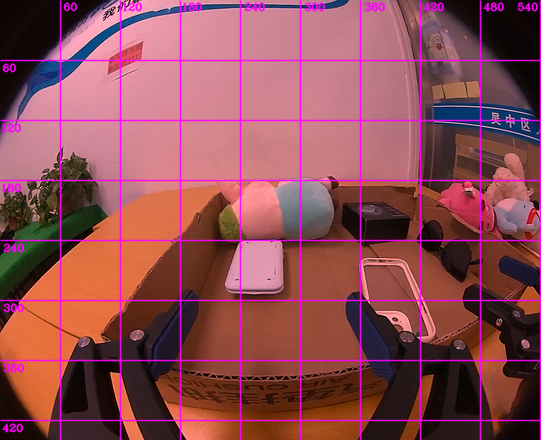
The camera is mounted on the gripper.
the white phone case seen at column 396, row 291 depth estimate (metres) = 0.213
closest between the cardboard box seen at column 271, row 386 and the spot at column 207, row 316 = cardboard box seen at column 271, row 386
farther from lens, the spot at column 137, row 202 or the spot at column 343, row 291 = spot at column 137, row 202
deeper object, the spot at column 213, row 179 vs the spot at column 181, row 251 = spot at column 213, row 179
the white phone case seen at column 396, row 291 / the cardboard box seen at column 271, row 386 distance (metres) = 0.199
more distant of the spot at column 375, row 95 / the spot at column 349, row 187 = spot at column 375, row 95
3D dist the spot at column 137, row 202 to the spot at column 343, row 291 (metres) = 0.799
